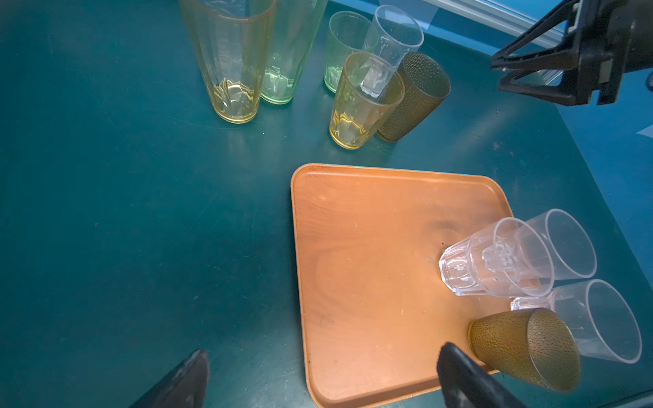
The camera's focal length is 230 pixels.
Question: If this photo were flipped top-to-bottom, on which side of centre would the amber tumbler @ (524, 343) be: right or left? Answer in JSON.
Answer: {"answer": "right"}

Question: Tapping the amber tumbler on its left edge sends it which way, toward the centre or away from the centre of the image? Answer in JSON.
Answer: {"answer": "away from the centre"}

